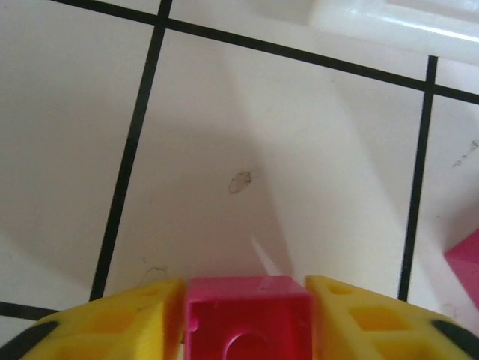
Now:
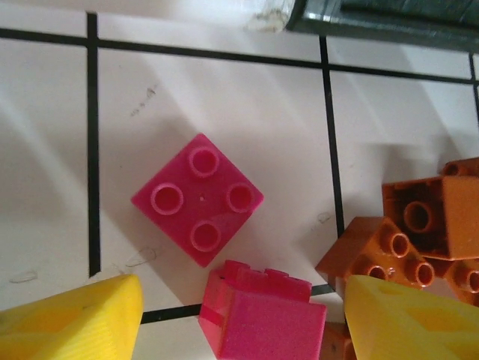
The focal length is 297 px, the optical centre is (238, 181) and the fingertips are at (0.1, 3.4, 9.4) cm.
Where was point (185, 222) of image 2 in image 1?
out of view
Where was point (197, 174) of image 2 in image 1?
out of view
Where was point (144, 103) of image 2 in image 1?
[466, 155]
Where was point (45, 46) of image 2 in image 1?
[390, 86]
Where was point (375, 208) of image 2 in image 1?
out of view
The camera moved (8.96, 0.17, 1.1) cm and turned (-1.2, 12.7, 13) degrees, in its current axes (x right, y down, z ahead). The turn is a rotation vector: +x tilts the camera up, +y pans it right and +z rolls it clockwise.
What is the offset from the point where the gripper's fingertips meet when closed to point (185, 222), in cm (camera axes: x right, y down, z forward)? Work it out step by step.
Match in image 1: out of view, so can't triangulate
Depth by eye ~ 9.1 cm
Right of the camera = (x - centre x) * depth / focal length = (185 - 238) * 9.1 / 297 = -1.6 cm
Down from the camera = (y - centre y) * depth / focal length = (222 - 181) * 9.1 / 297 = 1.3 cm
Offset = (right, down, depth) - fingertips = (-1.6, 1.3, 9.1) - (0.1, 3.4, 9.4) = (-1.7, -2.1, -0.3) cm
Between the fingers? no
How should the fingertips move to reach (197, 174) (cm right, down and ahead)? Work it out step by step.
Match in image 1: out of view, so can't triangulate
Depth by eye ~ 9.1 cm
Right of the camera = (x - centre x) * depth / focal length = (197 - 238) * 9.1 / 297 = -1.3 cm
Down from the camera = (y - centre y) * depth / focal length = (174 - 181) * 9.1 / 297 = -0.2 cm
Offset = (right, down, depth) - fingertips = (-1.3, -0.2, 9.1) - (0.1, 3.4, 9.4) = (-1.4, -3.6, -0.3) cm
Between the fingers? no
